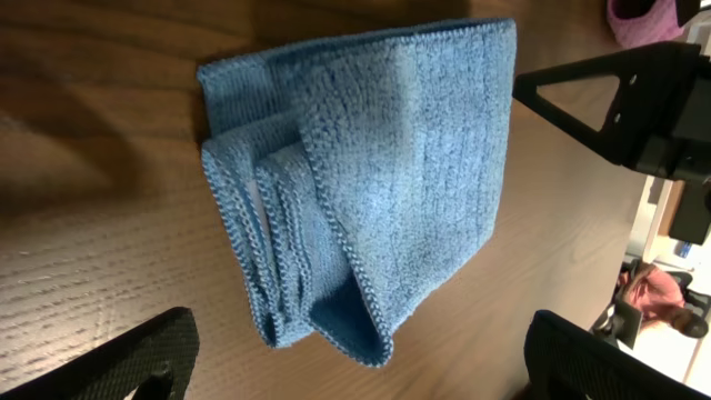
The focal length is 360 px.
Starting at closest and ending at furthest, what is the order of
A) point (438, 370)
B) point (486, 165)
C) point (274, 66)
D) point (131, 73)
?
point (131, 73) → point (274, 66) → point (486, 165) → point (438, 370)

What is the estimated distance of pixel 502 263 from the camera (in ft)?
1.101

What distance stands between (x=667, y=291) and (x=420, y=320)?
322.1 cm

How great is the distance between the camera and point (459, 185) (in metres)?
0.173

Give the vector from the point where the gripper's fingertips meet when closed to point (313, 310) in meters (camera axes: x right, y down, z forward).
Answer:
(-0.016, 0.010, 0.048)

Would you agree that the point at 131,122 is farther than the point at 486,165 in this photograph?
No

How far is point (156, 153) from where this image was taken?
0.116 meters

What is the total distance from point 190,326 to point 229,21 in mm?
97

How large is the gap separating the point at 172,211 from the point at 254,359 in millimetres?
83

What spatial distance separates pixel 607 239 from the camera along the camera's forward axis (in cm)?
63.4

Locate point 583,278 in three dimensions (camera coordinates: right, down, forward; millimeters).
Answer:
(372, 128, 589)

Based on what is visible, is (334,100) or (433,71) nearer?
(334,100)

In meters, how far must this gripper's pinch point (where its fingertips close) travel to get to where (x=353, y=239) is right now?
0.041

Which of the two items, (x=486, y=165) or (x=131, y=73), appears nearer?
(x=131, y=73)

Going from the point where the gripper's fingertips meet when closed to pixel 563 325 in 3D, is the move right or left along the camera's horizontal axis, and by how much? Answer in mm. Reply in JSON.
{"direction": "right", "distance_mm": 48}

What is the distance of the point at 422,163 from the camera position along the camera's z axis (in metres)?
0.153

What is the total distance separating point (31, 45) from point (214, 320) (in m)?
0.108

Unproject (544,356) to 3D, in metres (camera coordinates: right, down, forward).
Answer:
(0.045, 0.037, 0.086)

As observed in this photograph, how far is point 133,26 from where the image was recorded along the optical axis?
10.4 cm

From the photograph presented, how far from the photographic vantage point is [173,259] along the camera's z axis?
12.9 cm

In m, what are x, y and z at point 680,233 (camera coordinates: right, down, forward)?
(1.017, 0.105, 1.125)

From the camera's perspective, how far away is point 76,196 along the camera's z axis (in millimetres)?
105

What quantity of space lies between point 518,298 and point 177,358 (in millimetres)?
382

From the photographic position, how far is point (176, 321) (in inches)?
3.37

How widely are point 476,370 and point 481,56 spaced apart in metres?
0.318

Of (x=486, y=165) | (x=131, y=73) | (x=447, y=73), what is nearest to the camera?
(x=131, y=73)

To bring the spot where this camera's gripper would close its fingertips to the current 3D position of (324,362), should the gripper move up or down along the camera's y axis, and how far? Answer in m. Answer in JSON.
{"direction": "down", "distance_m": 0.057}
